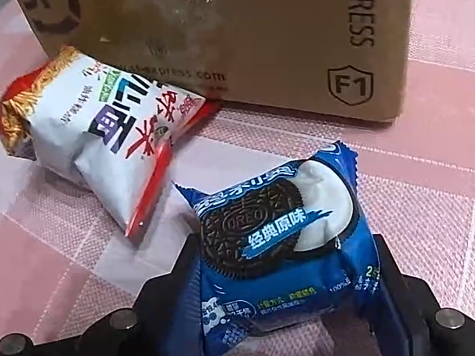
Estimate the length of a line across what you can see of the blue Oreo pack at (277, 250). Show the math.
Physical size ≈ 4.6 cm
Edges: (257, 176), (297, 322)
Size in pixels = √((297 - 257)² + (322 - 176)²) = 151 px
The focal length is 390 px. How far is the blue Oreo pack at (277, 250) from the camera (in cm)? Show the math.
Distance from the camera = focal length × physical size / size in pixels = 390 × 4.6 / 151 = 11.9 cm
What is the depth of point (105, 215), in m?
0.175
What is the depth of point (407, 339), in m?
0.075
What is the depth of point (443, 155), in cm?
16.7
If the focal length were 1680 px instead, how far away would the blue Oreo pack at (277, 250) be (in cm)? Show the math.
Distance from the camera = focal length × physical size / size in pixels = 1680 × 4.6 / 151 = 51.2 cm
